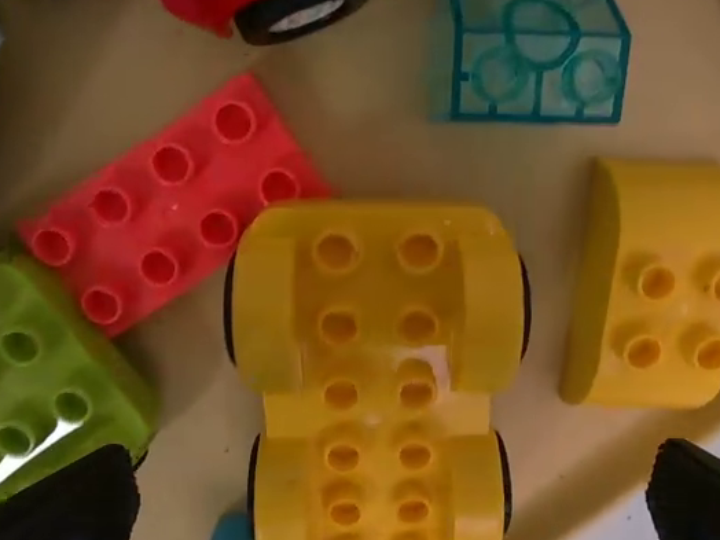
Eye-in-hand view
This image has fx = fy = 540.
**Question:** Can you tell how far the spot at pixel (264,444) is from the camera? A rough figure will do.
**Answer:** 12 centimetres

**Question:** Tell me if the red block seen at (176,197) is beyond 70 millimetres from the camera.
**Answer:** yes

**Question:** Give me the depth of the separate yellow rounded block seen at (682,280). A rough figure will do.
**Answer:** 11 centimetres

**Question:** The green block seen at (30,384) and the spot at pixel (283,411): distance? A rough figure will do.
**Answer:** 5 centimetres

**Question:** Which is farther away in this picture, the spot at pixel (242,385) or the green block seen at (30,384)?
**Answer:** the spot at pixel (242,385)

